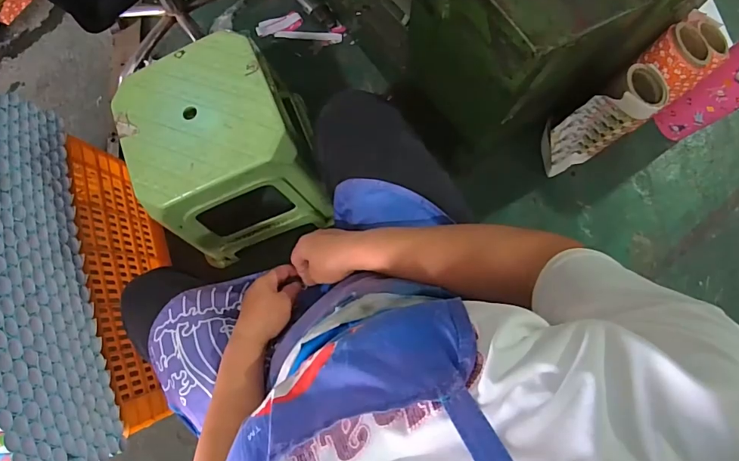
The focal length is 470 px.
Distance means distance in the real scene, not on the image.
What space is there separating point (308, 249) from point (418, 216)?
0.496 feet

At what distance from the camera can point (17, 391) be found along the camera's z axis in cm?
45.5

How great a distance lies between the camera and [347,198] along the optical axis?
0.63 metres

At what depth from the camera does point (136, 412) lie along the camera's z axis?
78.7 cm

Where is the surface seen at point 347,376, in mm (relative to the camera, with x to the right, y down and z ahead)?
(-13, 89, 276)

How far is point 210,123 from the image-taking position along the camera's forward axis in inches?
28.56

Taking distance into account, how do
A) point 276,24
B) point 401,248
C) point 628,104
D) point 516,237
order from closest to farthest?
point 516,237 → point 401,248 → point 628,104 → point 276,24

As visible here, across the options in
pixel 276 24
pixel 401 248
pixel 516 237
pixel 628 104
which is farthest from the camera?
pixel 276 24

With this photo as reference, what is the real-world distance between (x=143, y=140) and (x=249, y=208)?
512 millimetres

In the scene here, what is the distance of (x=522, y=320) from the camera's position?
0.857 feet

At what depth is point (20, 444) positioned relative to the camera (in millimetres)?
423

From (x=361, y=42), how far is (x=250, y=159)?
67.4 cm

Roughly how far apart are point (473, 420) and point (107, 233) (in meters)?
0.92

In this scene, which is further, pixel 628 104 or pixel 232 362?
pixel 628 104

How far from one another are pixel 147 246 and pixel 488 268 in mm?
936

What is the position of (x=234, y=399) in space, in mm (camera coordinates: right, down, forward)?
(-152, 191, 487)

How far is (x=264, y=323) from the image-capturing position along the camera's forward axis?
55.7cm

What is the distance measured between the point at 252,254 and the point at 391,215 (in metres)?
0.68

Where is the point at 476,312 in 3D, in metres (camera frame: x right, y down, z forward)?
(0.067, 0.049, 0.283)

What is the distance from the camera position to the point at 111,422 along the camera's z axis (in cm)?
62.5

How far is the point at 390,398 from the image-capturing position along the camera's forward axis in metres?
0.24

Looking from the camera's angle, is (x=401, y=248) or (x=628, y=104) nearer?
(x=401, y=248)
